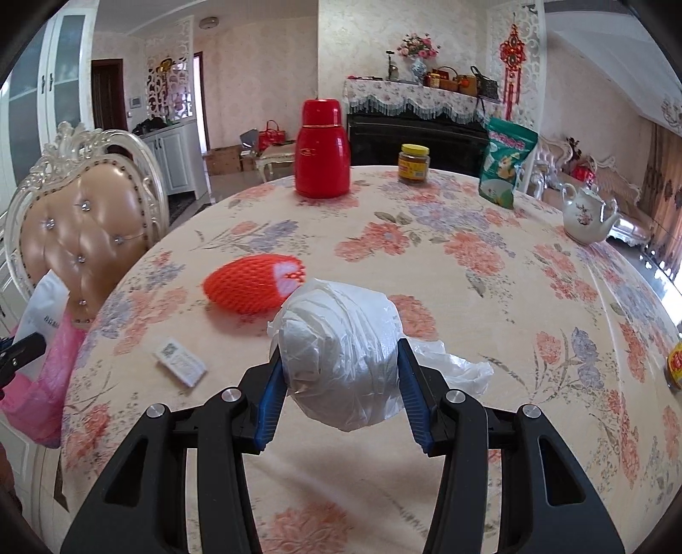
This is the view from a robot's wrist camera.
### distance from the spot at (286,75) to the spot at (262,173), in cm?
That's roughly 180 centimetres.

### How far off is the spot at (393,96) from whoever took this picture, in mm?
About 1840 millimetres.

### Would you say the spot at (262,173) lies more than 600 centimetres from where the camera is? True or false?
false

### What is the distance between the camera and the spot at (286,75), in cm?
Depth: 284 centimetres.

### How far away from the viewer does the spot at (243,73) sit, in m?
Somewhere near 2.75 metres.

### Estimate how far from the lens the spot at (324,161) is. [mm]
About 539 millimetres.

